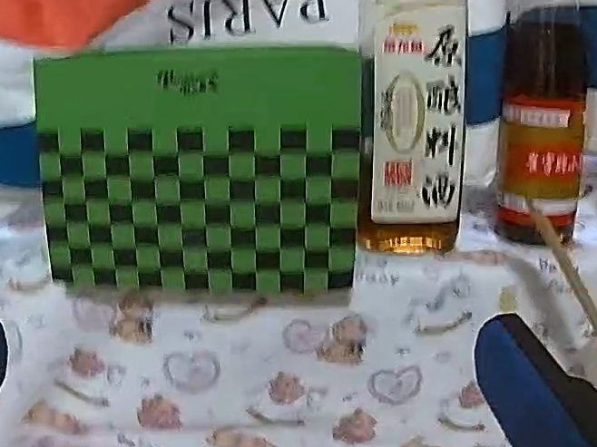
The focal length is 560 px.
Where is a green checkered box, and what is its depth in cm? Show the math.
Pixel: (196, 171)
Edges: (40, 173), (359, 169)
Apparent span = √((359 - 40)² + (173 - 169)²) = 319 px
Real span ≈ 17.0 cm
Depth = focal length × real span / apparent span = 560 × 17.0 / 319 = 29.8 cm
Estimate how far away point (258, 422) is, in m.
0.337
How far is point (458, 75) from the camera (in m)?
0.319
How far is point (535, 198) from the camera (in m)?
0.332
